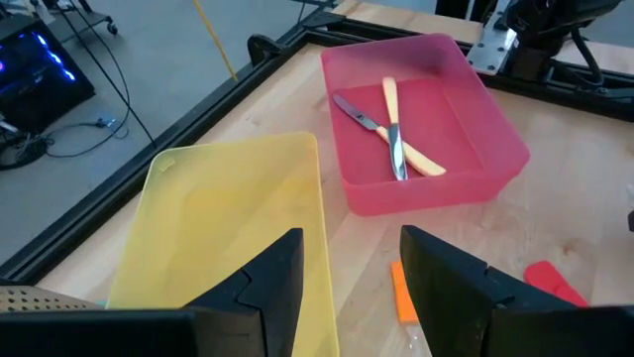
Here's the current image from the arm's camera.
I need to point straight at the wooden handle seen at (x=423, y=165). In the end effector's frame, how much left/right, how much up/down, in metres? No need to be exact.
Right by 0.11 m, down by 0.06 m
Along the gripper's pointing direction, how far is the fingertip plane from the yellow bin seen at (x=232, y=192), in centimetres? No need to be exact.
About 28 cm
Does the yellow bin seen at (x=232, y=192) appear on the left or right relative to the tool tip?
Left
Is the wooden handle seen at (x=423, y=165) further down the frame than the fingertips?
No
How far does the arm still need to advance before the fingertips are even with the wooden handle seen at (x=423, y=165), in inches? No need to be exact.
About 11 in
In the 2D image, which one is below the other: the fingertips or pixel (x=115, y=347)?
Pixel (x=115, y=347)
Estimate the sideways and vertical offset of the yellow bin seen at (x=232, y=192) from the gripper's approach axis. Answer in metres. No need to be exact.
Left by 0.12 m, down by 0.09 m
